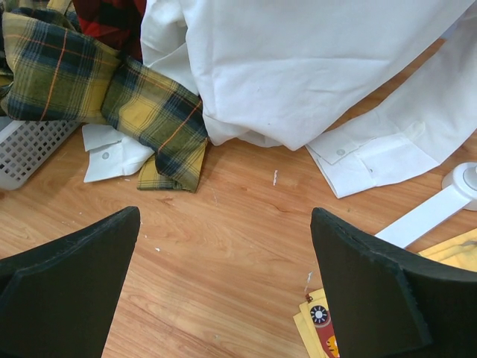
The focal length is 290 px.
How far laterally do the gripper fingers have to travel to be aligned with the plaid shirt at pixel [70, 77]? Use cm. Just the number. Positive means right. -20.3
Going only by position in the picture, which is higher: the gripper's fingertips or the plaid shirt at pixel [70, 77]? the plaid shirt at pixel [70, 77]
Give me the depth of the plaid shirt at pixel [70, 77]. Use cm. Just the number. 36.2
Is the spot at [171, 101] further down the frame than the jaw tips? no
